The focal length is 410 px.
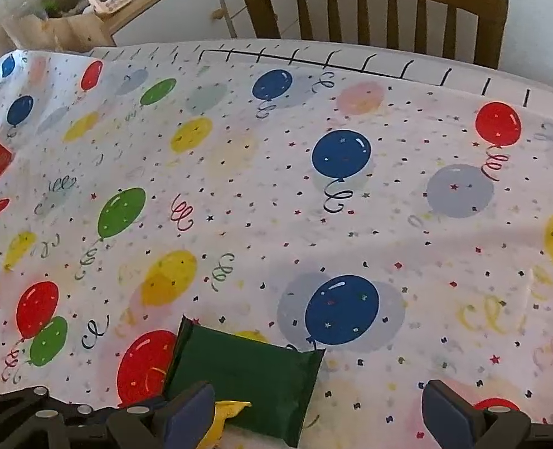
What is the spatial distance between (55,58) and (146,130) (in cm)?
28.5

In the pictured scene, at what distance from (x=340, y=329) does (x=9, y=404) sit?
177 millimetres

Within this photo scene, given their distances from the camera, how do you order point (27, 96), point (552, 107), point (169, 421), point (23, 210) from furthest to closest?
point (27, 96), point (23, 210), point (552, 107), point (169, 421)

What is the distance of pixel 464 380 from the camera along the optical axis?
0.18 m

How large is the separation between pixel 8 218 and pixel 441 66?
44.7cm

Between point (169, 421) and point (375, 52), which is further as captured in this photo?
point (375, 52)

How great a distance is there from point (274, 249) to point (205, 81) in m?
0.24

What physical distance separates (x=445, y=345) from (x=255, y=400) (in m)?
0.10

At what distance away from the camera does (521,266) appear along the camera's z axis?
214 millimetres

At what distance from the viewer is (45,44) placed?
56.4 cm

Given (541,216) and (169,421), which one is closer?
(169,421)

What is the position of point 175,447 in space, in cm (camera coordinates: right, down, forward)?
(-2.6, 5.4, 9.1)

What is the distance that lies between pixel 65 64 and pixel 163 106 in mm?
244

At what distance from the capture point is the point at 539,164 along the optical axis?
0.26 m

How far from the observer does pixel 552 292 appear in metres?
0.20

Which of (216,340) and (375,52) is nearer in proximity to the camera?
(216,340)

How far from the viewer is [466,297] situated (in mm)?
211

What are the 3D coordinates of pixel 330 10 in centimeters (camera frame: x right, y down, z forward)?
(8.5, -38.4, 66.7)

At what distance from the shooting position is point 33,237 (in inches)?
13.28

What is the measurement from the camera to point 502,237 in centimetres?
22.9

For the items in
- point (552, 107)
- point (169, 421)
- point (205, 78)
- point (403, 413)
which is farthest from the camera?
point (205, 78)

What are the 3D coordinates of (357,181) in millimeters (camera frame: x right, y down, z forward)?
(55, -30, 282)

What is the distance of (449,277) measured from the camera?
222 millimetres
